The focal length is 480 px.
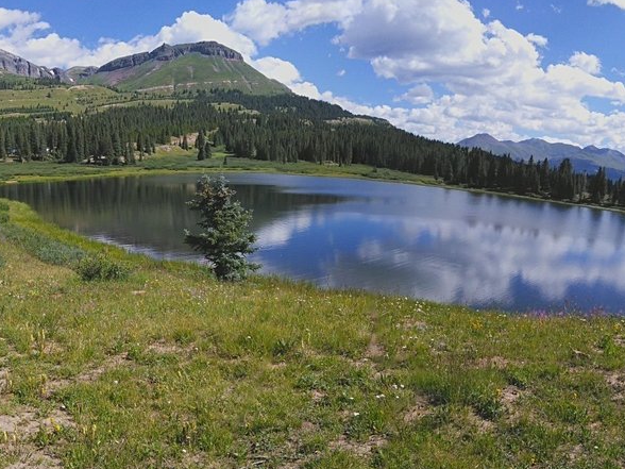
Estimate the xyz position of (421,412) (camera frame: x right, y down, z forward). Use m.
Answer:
(2.15, 3.51, 9.44)

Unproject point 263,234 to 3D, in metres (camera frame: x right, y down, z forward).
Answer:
(-6.44, 0.02, 62.28)

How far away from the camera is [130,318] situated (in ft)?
45.5

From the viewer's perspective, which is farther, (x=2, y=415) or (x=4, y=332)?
(x=4, y=332)

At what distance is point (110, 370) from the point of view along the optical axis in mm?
10599

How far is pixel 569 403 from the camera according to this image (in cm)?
980

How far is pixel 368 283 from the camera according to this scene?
42.5 m

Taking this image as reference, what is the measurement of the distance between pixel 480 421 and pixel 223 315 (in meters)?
8.04

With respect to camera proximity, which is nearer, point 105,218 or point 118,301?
point 118,301

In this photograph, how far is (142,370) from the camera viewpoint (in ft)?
35.0

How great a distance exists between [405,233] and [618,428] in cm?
6134

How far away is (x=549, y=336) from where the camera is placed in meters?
14.0

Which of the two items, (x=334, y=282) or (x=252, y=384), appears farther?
(x=334, y=282)

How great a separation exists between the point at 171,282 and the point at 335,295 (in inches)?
295

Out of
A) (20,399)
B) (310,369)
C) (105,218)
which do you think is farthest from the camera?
(105,218)

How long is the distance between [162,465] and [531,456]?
6151 mm

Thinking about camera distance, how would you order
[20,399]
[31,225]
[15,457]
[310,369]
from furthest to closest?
[31,225], [310,369], [20,399], [15,457]

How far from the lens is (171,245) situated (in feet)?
175

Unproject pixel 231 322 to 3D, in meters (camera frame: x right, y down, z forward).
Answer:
(-2.29, 2.49, 13.49)

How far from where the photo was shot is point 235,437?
8.46m

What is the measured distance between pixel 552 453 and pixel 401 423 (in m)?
2.58

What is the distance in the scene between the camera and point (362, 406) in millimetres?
9514

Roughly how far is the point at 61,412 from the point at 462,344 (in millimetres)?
9878
